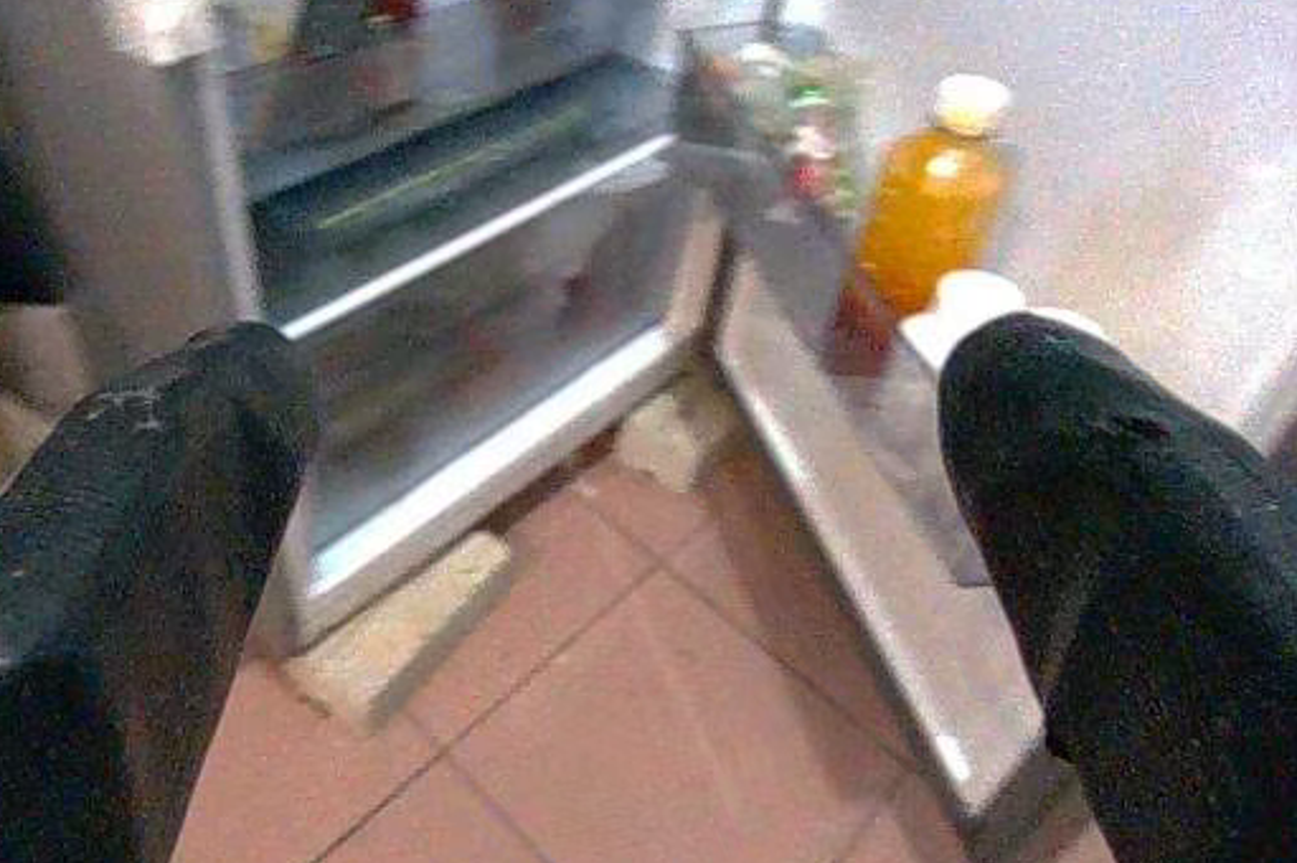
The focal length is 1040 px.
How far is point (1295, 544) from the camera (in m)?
0.063
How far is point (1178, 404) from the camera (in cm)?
7.9
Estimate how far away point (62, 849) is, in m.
0.061
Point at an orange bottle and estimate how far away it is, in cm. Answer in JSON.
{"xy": [942, 178], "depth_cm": 53.2}
